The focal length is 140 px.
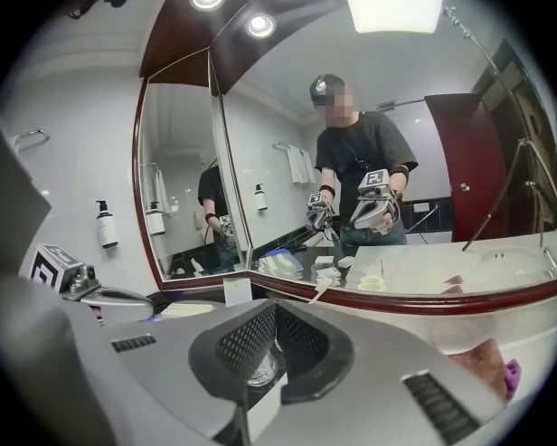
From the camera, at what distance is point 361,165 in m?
0.647

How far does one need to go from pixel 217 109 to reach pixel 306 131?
1.235 m

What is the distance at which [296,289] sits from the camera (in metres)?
0.289

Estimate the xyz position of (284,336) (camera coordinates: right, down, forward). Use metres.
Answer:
(0.005, 0.086, 0.084)

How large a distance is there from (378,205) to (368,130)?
0.574m

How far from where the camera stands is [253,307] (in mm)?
90

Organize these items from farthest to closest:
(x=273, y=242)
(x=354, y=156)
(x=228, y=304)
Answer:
1. (x=273, y=242)
2. (x=354, y=156)
3. (x=228, y=304)

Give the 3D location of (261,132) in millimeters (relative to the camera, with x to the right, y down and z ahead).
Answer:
(-132, -732, 991)

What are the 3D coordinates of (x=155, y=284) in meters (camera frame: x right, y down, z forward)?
(-0.498, 0.243, 0.404)

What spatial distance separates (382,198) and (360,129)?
0.563 m

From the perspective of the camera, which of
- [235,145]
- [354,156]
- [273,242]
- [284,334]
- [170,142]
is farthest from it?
[170,142]

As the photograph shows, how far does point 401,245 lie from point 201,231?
1.925m

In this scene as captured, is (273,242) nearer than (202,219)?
Yes

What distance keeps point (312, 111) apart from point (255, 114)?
0.871m

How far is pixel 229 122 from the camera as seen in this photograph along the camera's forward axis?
2.500 feet

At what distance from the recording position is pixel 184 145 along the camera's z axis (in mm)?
1397

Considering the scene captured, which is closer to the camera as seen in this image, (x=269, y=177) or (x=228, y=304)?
(x=228, y=304)

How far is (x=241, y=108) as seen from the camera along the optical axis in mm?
849

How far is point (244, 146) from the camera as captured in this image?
0.843 meters

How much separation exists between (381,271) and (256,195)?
760mm

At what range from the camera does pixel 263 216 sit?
0.905 m

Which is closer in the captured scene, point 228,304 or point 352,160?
point 228,304

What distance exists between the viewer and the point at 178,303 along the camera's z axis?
391 mm
